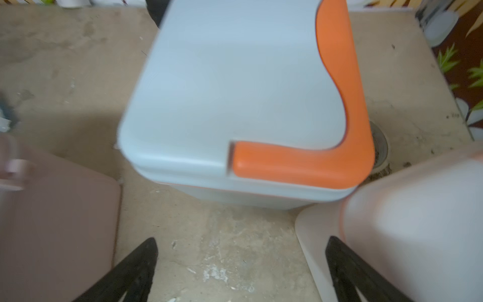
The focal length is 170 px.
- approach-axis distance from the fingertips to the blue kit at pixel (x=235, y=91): 1.8 inches
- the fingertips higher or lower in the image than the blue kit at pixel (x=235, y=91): lower
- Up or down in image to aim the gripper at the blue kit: up
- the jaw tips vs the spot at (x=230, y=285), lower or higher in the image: higher
